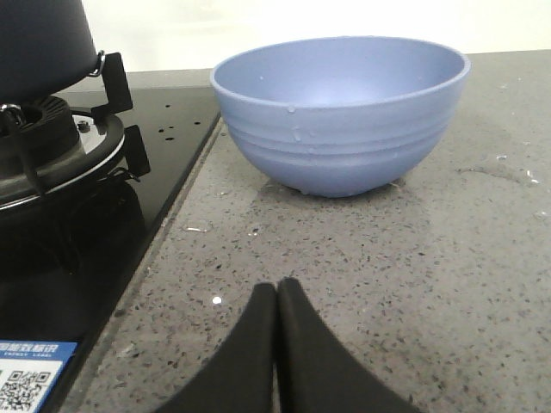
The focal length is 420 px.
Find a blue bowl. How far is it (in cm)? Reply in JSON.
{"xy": [341, 111], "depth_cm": 18.8}
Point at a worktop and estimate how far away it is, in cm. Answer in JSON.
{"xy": [430, 284], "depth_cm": 19.2}
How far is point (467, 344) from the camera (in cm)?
16.3
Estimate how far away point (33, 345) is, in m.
0.171
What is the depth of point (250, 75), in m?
0.294
